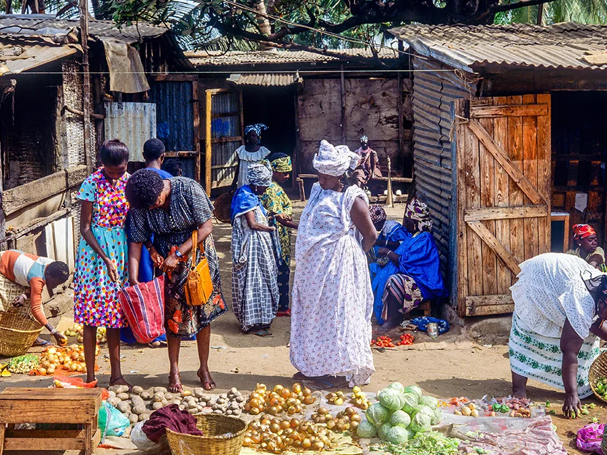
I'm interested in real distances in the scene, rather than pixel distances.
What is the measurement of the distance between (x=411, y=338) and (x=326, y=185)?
2.48 metres

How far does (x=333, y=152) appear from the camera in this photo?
228 inches

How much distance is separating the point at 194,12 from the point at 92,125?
309cm

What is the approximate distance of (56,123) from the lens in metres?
9.99

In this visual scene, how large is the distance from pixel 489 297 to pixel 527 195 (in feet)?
3.59

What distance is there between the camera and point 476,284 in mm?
7781

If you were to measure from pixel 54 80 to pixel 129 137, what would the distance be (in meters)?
1.85

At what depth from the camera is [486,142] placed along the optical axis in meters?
7.57

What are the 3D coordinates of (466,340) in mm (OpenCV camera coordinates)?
(1623, 1129, 7664)

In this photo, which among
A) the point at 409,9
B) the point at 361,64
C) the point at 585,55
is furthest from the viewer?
the point at 361,64

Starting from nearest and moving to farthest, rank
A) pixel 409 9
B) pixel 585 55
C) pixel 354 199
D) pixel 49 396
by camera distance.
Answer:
pixel 49 396, pixel 354 199, pixel 585 55, pixel 409 9

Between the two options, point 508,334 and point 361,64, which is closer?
point 508,334

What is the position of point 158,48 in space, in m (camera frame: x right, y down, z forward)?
(-2.48, -3.06, 13.19)

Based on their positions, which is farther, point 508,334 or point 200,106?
point 200,106

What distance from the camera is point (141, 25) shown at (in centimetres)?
1261

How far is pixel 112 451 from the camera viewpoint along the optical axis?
4.96 meters

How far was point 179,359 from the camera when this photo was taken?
7073 millimetres

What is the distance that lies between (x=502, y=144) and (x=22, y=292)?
4.94 meters

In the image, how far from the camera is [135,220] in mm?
5554

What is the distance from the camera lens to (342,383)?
20.1ft

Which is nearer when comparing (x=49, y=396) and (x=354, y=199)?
(x=49, y=396)

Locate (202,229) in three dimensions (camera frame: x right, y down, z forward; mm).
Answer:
(-736, 15, 5623)

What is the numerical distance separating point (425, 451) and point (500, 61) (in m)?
3.82
